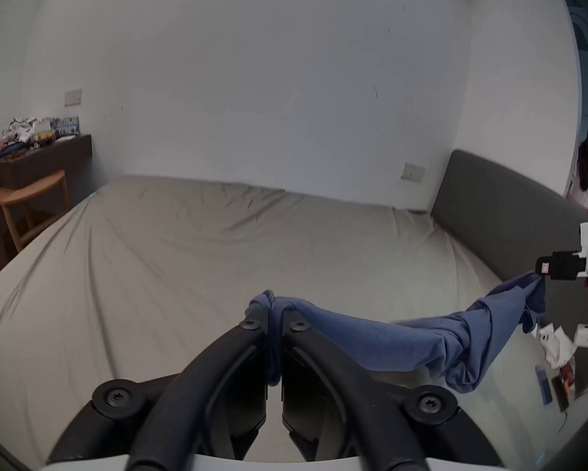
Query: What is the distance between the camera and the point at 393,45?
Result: 0.796 m
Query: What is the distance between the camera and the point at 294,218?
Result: 0.920 m
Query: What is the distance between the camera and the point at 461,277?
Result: 0.743 m
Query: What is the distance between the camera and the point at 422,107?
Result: 0.993 m
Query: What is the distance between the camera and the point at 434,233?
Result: 1.104 m
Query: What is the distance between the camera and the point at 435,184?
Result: 1.269 m
